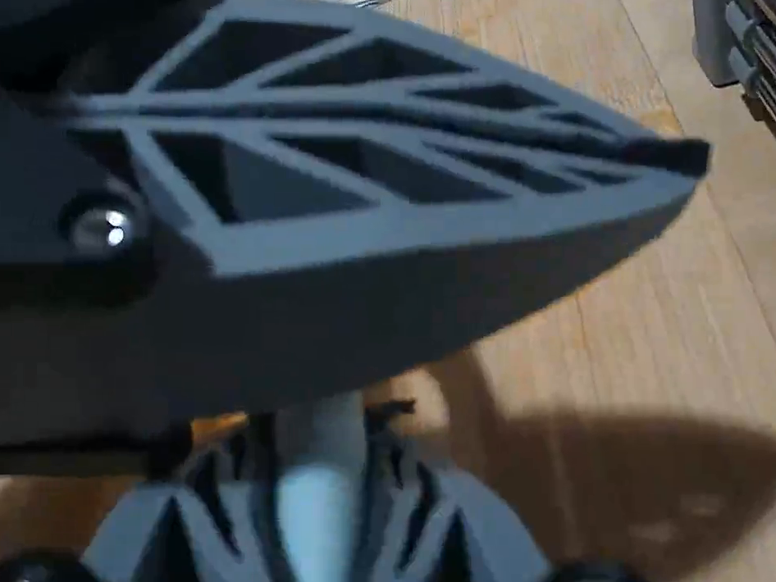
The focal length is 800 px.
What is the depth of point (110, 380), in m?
0.076
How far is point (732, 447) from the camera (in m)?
0.150
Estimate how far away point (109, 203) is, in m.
0.066
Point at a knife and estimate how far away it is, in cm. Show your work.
Pixel: (312, 516)
Opposite edges: (274, 514), (365, 515)
Size in the image = √((365 − 274)² + (515 − 514)²) = 91 px
True size ≈ 1.0 cm
Depth = focal length × true size ÷ size in the image = 800 × 1.0 ÷ 91 = 8.8 cm
